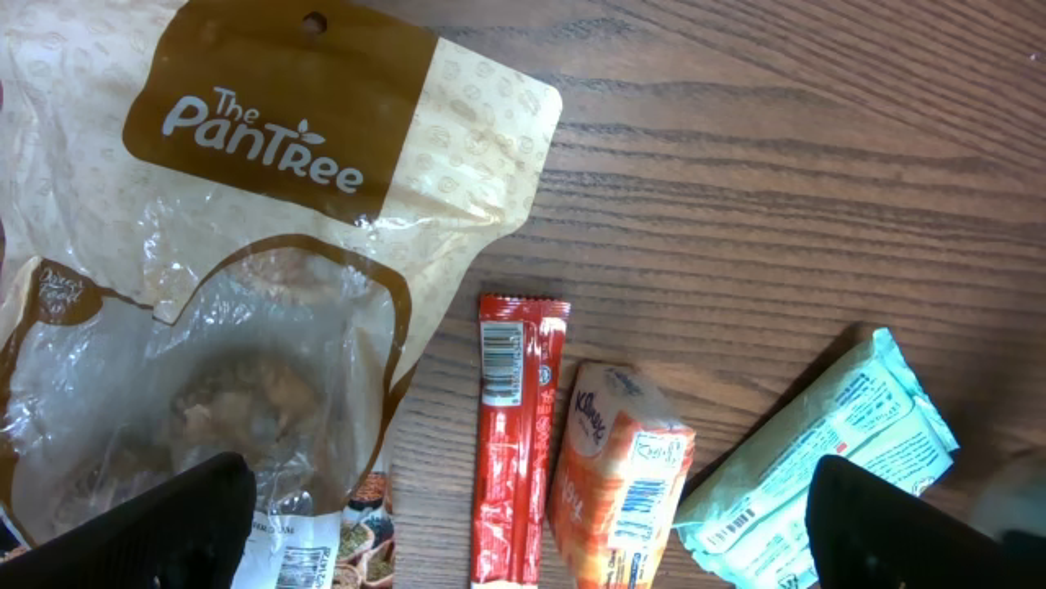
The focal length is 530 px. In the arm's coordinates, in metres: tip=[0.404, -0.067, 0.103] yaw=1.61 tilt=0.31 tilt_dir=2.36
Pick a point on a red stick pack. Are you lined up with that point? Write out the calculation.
Red stick pack: at (520, 321)
Spot straight below the gripper: (454, 316)
Offset right in the image: about 0.024 m
Offset up in the image: about 0.000 m
Image right, in the arm's axes = (cos(yaw), sin(yaw)) = (cos(1.61), sin(1.61)) = (-0.039, 0.999)
Image up, in the arm's axes = (-sin(yaw), cos(yaw)) = (-0.999, -0.039)
Move = offset right * image right + offset up * image up = 0.024 * (-0.039, 0.999) + 0.000 * (-0.999, -0.039) = (-0.001, 0.024) m
New position = tip + move = (0.404, -0.067) + (-0.001, 0.024) = (0.403, -0.043) m
Length of the move = sqrt((-0.001)^2 + 0.024^2) = 0.024 m
Lined up (within 0.02 m)? 0.024 >= 0.02, so no
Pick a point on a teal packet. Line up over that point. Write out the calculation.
Teal packet: at (862, 418)
Spot straight below the gripper: (454, 316)
Offset right in the image: about 0.169 m
Offset up in the image: about -0.048 m
Image right, in the arm's axes = (cos(yaw), sin(yaw)) = (cos(1.61), sin(1.61)) = (-0.039, 0.999)
Image up, in the arm's axes = (-sin(yaw), cos(yaw)) = (-0.999, -0.039)
Move = offset right * image right + offset up * image up = 0.169 * (-0.039, 0.999) + (-0.048) * (-0.999, -0.039) = (0.041, 0.171) m
New position = tip + move = (0.404, -0.067) + (0.041, 0.171) = (0.445, 0.104) m
Length of the move = sqrt(0.041^2 + 0.171^2) = 0.176 m
Lined up before the move (within 0.02 m)? 0.176 >= 0.02, so no
